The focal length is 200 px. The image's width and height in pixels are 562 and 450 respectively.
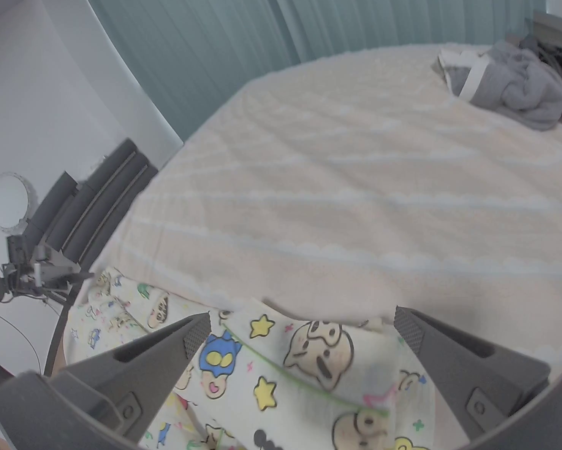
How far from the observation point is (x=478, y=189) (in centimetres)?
14.9

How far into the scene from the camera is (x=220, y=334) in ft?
0.519

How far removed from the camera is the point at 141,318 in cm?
23.3

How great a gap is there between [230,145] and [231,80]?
137.7cm

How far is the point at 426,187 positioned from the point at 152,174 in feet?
7.272

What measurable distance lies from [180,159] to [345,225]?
607 millimetres

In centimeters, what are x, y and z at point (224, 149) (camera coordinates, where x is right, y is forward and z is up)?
(-14.2, 46.3, 18.5)

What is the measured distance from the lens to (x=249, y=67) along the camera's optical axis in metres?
1.228

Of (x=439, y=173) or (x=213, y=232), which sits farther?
(x=213, y=232)

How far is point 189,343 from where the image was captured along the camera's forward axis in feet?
0.233

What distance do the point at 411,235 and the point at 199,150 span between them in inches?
23.24

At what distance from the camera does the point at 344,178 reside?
241mm

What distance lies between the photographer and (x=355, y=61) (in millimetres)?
580

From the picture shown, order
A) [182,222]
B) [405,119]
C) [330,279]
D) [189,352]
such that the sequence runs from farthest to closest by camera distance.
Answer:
[182,222] > [405,119] > [330,279] > [189,352]

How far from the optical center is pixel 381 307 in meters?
0.143

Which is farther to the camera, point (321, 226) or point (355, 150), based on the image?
point (355, 150)

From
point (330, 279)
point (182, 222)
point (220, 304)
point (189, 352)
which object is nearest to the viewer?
point (189, 352)

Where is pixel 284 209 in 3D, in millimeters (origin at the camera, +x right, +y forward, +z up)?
(4, 254, 20)

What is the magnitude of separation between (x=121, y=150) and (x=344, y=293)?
223.0 cm

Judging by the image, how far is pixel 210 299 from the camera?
0.219 metres

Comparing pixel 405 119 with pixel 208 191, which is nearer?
pixel 405 119

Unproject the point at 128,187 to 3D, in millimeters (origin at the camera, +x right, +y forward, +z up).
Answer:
(-1471, 1612, 339)

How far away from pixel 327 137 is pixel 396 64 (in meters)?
0.464
